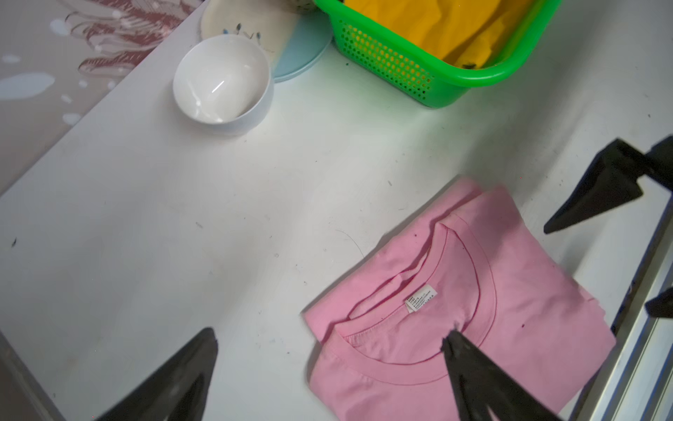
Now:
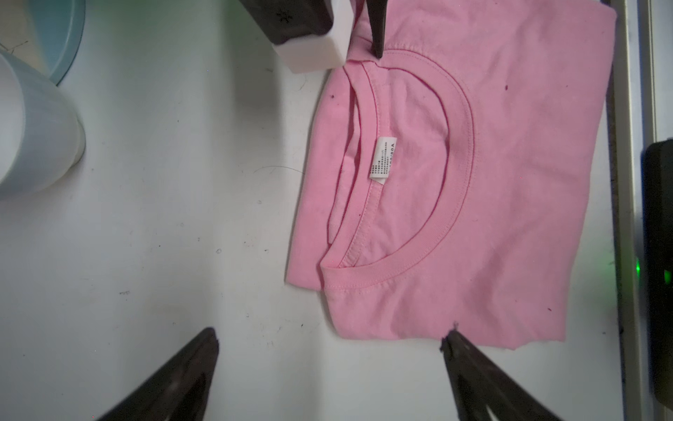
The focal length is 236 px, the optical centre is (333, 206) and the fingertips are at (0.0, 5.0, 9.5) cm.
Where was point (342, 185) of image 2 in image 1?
[384, 290]
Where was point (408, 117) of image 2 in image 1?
[453, 288]
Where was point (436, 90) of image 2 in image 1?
[480, 288]
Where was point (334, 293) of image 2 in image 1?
[329, 352]
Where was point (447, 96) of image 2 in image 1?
[485, 299]
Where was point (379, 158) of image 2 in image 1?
[419, 296]
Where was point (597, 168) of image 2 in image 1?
out of view
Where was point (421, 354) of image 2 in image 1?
out of view
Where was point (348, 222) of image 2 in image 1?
[371, 316]
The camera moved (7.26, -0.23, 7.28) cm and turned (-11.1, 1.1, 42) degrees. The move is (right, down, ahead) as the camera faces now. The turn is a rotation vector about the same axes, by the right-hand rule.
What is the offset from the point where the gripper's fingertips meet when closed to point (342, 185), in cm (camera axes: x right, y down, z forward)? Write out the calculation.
Same point in image 1: (384, 290)
Lens distortion: small, but non-square pixels can throw off triangulation
Estimated depth: about 20.6 cm
Right of the camera = (x - centre x) * depth / focal length = (342 - 333) * 20.6 / 236 = 0.8 cm
Down from the camera = (y - centre y) * depth / focal length = (185 - 206) * 20.6 / 236 = -1.8 cm
Offset = (right, down, depth) - fingertips = (0.8, -1.8, 20.6) - (0.0, 5.0, 9.5) = (0.8, -6.8, 11.1) cm
Between the fingers? no
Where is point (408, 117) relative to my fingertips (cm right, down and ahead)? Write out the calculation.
Same point in image 1: (453, 288)
Lens distortion: small, but non-square pixels can throw off triangulation
Estimated depth: about 19.9 cm
Right of the camera: about 6.4 cm
Down from the camera: about -7.0 cm
Offset = (right, down, depth) - fingertips = (6.4, -7.0, 19.9) - (0.0, 5.0, 9.5) = (6.4, -12.0, 10.4) cm
Between the fingers? no
